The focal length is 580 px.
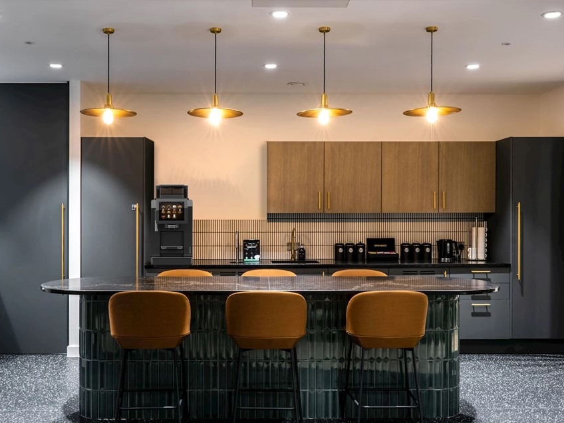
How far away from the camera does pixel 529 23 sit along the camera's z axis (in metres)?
4.15

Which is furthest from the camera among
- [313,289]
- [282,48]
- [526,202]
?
[526,202]

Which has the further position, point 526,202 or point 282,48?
point 526,202

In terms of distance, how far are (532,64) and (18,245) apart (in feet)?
17.4

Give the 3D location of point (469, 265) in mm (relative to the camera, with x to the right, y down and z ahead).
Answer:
(1917, 553, 5892)

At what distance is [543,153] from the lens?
584 centimetres

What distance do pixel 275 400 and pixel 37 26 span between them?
3.18 meters

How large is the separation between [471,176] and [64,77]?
14.2ft

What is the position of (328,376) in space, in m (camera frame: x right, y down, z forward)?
(0.31, 1.11, 3.91)

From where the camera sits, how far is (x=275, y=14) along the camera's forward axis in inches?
160

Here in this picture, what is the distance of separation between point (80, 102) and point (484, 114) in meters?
4.43

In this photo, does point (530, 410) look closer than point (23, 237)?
Yes

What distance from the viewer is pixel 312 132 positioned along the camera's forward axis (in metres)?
6.64

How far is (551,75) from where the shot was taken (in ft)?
18.6

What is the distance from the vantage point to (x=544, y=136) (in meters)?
6.32

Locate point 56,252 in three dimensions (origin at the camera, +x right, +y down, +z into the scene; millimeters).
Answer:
(-2288, 416, 5999)

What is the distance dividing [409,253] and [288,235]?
1.37 metres

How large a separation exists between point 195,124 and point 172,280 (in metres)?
2.75

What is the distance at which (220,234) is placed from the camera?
21.8ft

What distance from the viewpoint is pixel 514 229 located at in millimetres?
5894

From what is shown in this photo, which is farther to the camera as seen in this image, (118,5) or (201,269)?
(201,269)

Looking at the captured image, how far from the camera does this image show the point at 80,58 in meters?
5.18

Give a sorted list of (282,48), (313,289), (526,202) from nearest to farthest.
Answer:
(313,289) → (282,48) → (526,202)
